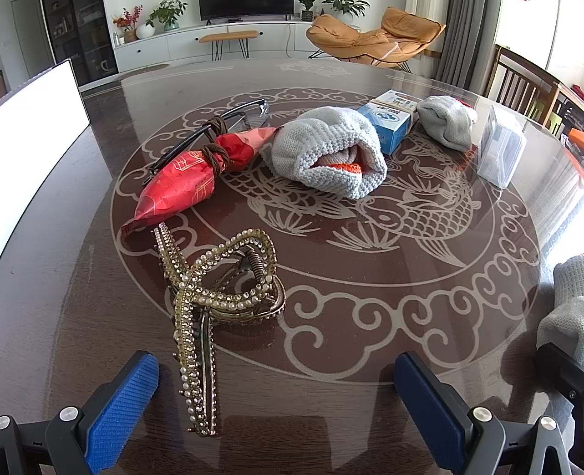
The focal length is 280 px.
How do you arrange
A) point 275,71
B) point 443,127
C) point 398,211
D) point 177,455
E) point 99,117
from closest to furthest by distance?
point 177,455 → point 398,211 → point 443,127 → point 99,117 → point 275,71

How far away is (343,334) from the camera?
0.120 meters

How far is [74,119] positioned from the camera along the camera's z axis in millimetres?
243

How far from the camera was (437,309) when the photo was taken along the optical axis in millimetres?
129

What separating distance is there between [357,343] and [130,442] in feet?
0.363

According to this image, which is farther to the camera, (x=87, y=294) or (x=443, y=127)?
(x=443, y=127)

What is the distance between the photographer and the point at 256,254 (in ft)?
0.374

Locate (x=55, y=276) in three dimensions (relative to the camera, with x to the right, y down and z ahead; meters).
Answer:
(-0.149, 0.019, 0.130)

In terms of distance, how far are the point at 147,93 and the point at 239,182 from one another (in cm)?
28.9

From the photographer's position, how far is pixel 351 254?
0.150 meters

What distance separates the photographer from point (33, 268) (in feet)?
0.436

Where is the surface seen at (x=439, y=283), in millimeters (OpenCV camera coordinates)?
(83, 23, 140)

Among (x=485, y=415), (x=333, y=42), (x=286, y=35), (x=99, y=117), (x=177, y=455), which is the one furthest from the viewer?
(x=286, y=35)

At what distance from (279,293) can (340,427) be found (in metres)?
0.066

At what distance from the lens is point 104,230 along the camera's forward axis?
0.509 feet

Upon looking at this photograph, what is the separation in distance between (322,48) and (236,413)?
1.898 m

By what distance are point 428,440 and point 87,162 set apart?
1.041ft

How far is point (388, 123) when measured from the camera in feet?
0.665

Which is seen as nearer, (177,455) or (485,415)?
(485,415)

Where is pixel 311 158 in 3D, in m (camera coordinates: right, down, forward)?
(0.011, -0.044, 0.150)

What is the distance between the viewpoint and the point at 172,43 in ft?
6.734

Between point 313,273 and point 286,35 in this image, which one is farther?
point 286,35

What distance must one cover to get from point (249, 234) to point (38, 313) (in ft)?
0.463
